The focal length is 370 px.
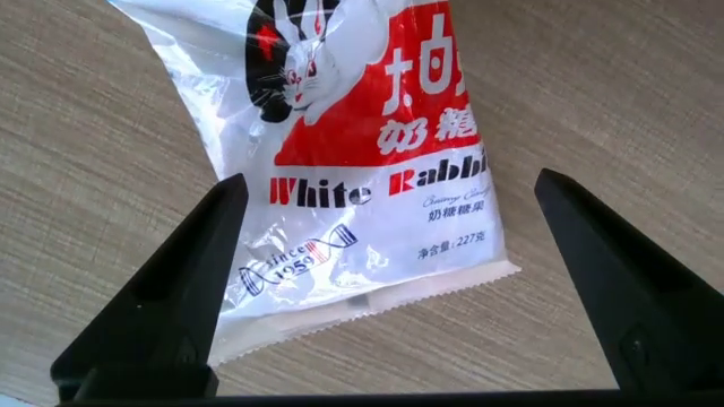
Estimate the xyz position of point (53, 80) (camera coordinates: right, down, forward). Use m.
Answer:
(-0.139, -0.056, 0.165)

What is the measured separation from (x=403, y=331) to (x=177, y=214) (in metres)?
0.129

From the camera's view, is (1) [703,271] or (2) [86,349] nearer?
(2) [86,349]

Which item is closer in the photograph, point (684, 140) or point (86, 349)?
point (86, 349)

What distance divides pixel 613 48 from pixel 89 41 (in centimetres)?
23.5

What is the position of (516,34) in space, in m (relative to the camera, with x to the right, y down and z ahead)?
(0.070, -0.076, 0.164)

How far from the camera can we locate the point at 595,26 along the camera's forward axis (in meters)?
0.164

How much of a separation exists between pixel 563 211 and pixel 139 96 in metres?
0.179

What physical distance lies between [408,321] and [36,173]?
0.642 ft

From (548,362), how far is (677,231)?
95mm

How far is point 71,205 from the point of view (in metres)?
0.178

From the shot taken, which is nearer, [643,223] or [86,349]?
[86,349]

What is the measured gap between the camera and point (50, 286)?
0.611ft

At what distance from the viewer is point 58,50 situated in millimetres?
163

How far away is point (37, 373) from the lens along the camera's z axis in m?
0.195

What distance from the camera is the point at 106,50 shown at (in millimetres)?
163

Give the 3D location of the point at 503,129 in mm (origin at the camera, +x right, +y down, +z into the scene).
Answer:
(67, -35, 173)

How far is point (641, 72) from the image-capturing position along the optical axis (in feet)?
0.556

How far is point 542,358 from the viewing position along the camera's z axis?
199 mm

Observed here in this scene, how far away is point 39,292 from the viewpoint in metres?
0.187

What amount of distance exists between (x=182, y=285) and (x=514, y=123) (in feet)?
0.506
